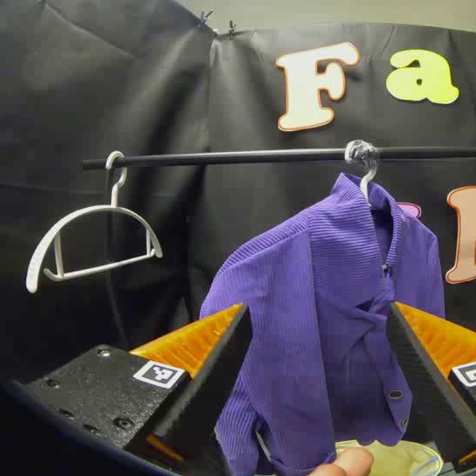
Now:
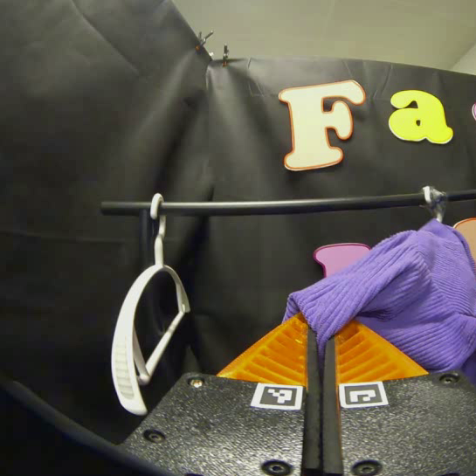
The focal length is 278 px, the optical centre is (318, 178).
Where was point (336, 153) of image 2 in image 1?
[327, 113]
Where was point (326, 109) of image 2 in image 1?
[319, 71]
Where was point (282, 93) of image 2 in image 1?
[279, 59]
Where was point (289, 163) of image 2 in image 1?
[282, 125]
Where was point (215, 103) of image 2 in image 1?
[218, 73]
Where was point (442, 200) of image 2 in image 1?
[369, 156]
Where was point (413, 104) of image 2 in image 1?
[415, 63]
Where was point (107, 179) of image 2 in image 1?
[102, 145]
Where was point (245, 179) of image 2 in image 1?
[242, 141]
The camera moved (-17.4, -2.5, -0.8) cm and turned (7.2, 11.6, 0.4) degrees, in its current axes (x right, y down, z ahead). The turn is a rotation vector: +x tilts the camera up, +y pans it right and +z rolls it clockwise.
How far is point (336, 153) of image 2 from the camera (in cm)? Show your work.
Same point in image 1: (327, 113)
Lens distortion: too large to triangulate
Depth by eye: about 74.4 cm
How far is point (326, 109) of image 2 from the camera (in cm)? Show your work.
Same point in image 1: (319, 71)
Lens distortion: too large to triangulate
Depth by eye: about 79.4 cm
